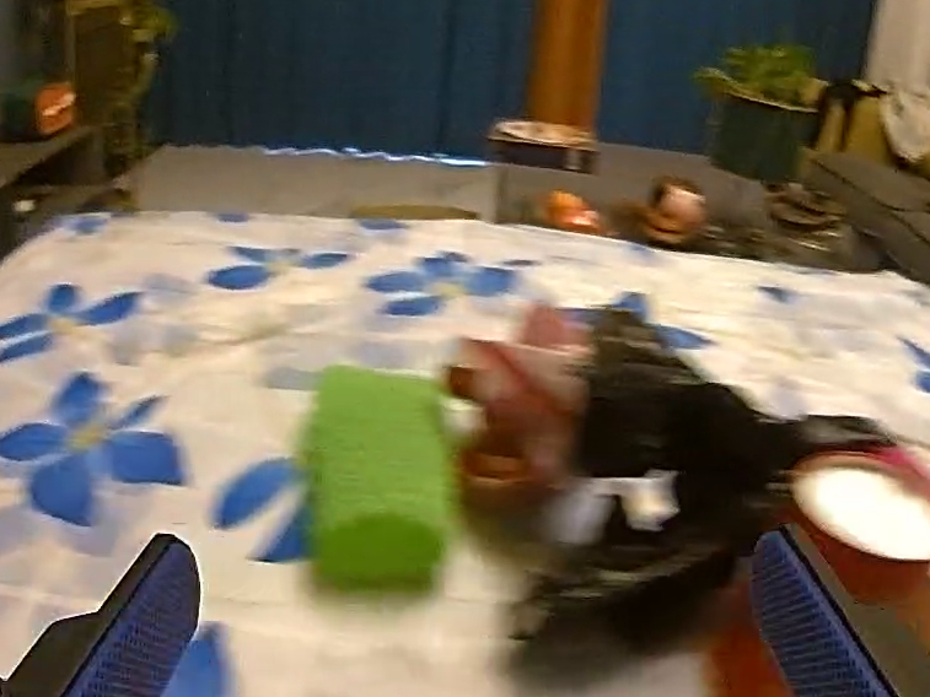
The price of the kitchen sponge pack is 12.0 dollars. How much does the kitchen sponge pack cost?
12.0 dollars

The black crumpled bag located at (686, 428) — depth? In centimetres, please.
25.1 cm.

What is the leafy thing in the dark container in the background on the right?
It is a green potted plant.

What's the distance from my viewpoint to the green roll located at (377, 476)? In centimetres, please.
26.5 cm.

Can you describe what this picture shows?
A gripper reaches over a white cloth with a blue flower print, where a green roll-like object, a crumpled black bag and some reddish items lie, with blue curtains and a potted plant behind.

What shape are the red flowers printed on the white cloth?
The printed flowers are blue, not red, with pointed petals.

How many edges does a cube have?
A cube has twelve edges.

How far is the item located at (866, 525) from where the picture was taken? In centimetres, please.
18.3 cm.

